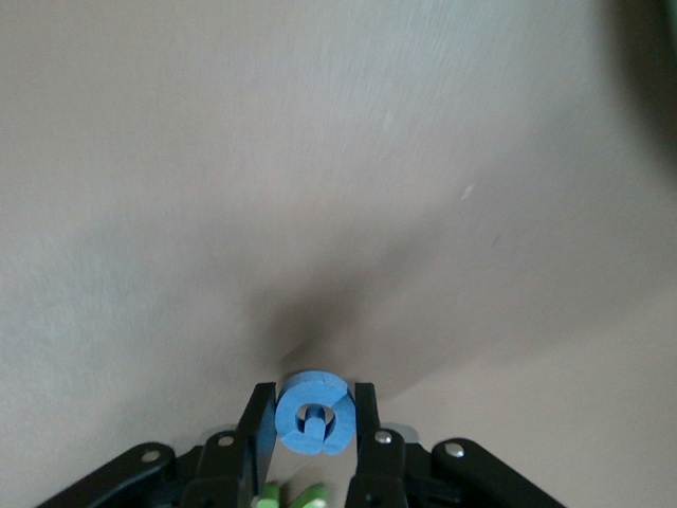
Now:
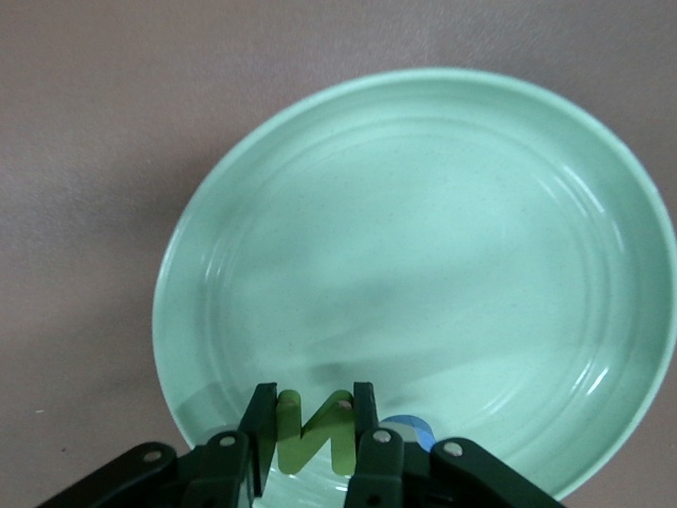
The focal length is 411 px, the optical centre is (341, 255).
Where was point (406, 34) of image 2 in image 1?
out of view
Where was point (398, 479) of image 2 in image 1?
on the gripper
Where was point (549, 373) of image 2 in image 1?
out of view
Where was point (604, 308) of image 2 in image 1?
out of view
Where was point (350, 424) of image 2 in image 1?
moved
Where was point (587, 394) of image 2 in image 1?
out of view
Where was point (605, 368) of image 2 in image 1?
out of view
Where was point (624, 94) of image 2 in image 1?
out of view
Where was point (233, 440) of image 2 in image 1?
on the gripper
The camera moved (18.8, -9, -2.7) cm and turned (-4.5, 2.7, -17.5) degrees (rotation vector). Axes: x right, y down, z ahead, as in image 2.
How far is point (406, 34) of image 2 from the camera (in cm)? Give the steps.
In image 1: out of view, so can't triangulate
Depth by eye ≈ 14.6 cm
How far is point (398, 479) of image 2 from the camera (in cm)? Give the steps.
In image 1: it moves with the camera, so can't triangulate
Depth by eye ≈ 9.2 cm
